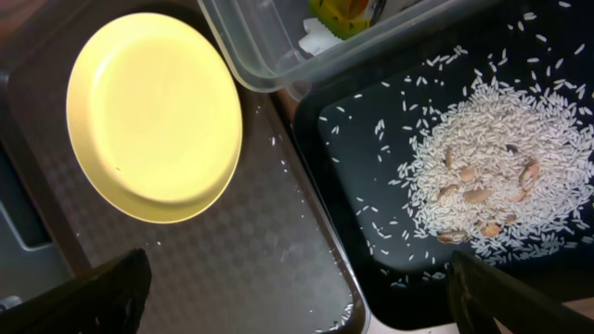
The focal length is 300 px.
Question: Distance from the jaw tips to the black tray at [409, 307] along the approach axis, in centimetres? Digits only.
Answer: 10.5

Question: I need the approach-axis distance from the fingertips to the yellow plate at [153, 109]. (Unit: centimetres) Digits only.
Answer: 20.8

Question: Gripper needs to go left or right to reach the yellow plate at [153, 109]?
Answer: left

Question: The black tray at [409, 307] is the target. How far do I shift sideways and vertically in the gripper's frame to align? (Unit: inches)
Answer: right: 3.7, then down: 5.4

